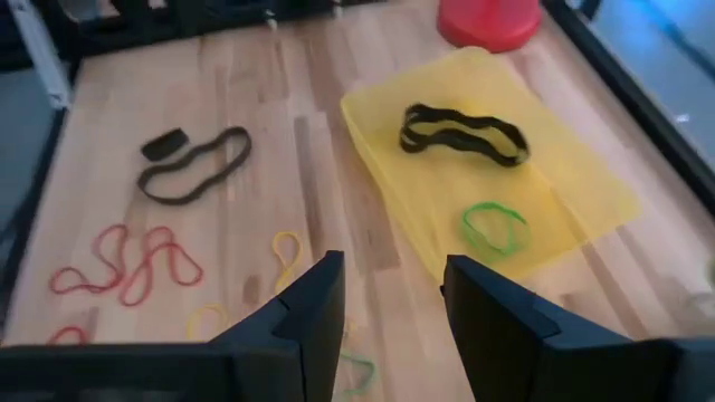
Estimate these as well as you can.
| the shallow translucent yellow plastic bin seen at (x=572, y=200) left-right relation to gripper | Right. |
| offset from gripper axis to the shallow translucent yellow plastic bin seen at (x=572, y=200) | Right 0.21 m, down 0.08 m. |
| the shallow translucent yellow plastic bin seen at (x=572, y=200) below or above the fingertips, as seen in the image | Above. |
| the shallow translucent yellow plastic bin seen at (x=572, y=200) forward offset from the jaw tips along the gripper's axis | 0.26 m. |
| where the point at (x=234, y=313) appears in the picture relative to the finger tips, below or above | Below. |
